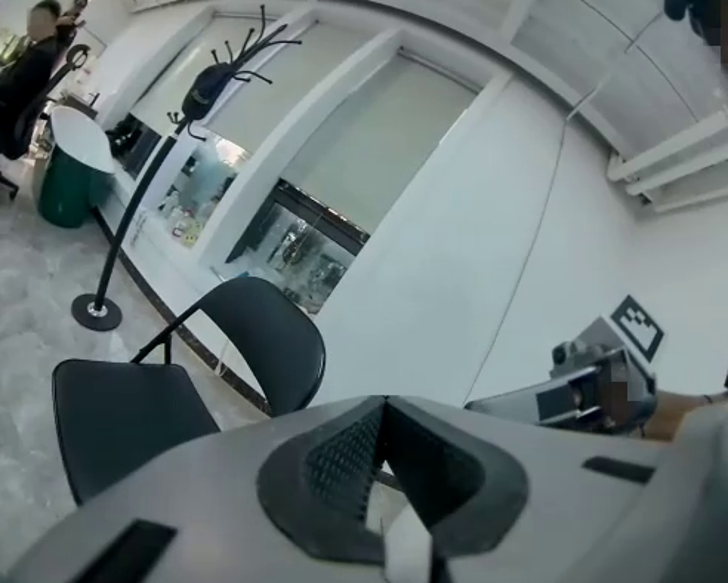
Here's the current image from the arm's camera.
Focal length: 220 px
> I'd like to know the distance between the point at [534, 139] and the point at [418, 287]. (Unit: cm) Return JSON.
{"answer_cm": 125.8}
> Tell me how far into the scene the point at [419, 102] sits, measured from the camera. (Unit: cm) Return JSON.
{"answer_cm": 124.3}
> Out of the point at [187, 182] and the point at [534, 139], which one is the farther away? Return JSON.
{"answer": "point at [187, 182]"}
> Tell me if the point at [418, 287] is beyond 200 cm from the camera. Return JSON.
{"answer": false}
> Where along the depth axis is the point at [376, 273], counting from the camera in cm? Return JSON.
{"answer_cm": 110.7}
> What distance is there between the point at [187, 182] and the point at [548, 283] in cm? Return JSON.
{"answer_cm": 294.2}
